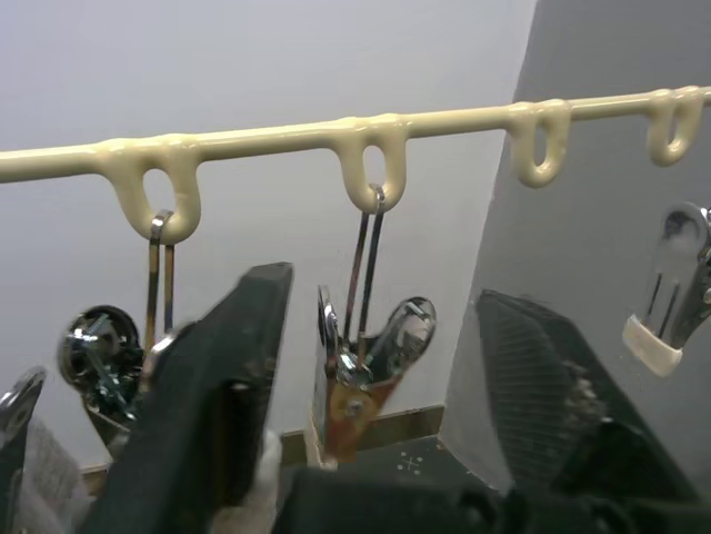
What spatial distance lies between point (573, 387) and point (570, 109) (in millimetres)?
126

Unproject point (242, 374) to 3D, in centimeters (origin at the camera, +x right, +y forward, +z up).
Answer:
(-1.7, 6.4, -1.5)

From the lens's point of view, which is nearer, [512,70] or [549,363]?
[549,363]

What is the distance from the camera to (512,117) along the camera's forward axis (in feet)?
0.49

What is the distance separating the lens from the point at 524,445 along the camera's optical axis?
0.08m

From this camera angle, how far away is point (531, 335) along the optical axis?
0.08 meters

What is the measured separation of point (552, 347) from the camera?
0.246 ft

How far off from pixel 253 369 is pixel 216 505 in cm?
2.1

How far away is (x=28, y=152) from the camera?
0.12 metres

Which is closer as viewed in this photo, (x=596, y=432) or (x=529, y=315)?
(x=596, y=432)

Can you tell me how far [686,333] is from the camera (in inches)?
6.11

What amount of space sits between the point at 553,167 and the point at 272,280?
0.13 meters

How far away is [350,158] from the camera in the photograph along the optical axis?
0.457ft

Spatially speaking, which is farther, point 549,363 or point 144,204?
point 144,204

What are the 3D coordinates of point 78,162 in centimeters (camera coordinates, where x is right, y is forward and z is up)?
(-7.6, 11.8, 2.9)

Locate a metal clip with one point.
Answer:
[361, 378]

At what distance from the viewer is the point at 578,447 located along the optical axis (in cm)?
6.5

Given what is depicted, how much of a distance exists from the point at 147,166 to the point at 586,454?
12.7cm
